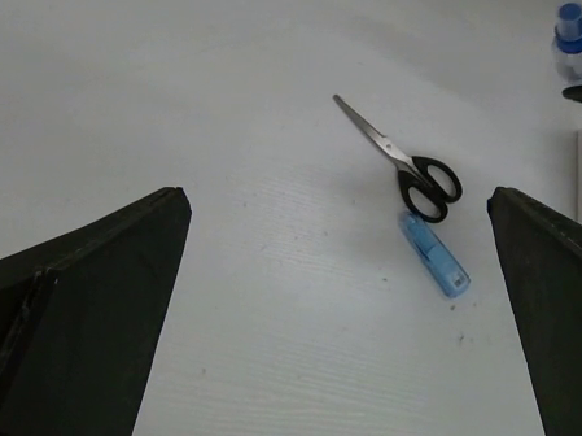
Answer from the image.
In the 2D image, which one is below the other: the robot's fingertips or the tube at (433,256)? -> The tube at (433,256) appears below the robot's fingertips in the 2D image.
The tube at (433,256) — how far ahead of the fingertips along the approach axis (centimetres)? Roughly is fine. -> About 13 cm, forward only.
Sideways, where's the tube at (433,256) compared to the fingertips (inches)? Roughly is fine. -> Looks like 3 in to the right.
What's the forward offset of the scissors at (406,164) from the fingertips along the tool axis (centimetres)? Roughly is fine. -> 21 cm forward.
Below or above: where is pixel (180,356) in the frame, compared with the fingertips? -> Pixel (180,356) appears below the fingertips in the frame.
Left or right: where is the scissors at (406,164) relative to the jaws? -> That's right.
